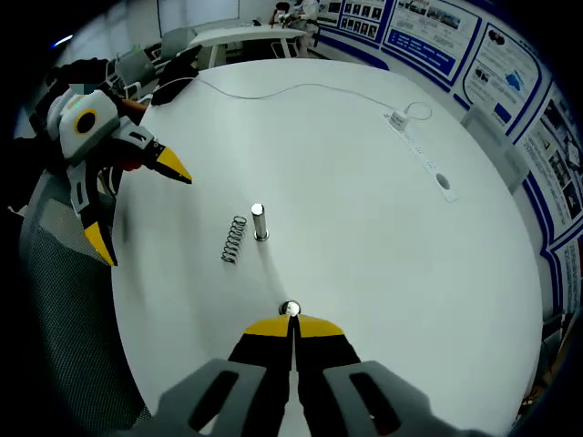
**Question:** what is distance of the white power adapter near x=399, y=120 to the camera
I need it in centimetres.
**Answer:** 33.6

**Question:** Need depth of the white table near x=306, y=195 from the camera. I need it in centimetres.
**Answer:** 24.8

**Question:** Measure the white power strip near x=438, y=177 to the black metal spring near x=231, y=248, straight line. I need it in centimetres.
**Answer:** 40.0

